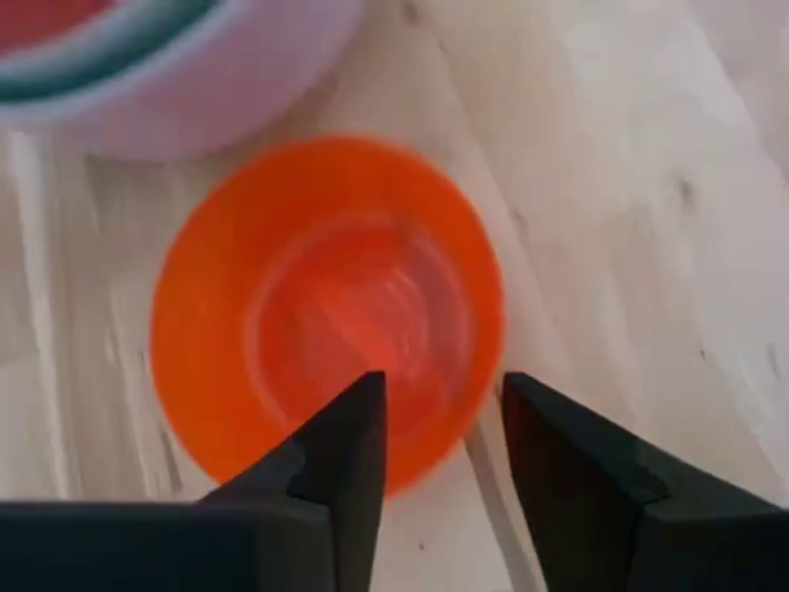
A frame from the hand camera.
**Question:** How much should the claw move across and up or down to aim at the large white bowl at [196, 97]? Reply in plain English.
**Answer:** 6.9 centimetres left and 5.7 centimetres up, roughly.

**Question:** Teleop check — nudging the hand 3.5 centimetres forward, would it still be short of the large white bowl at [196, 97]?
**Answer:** Yes.

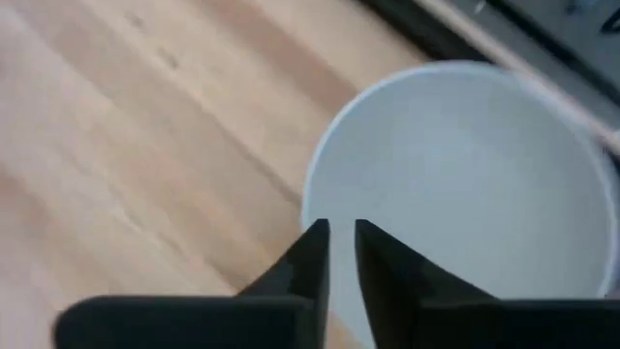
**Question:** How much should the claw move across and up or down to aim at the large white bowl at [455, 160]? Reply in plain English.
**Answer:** 7.1 centimetres right and 0.2 centimetres up, roughly.

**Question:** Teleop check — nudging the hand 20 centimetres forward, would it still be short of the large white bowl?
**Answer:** No.

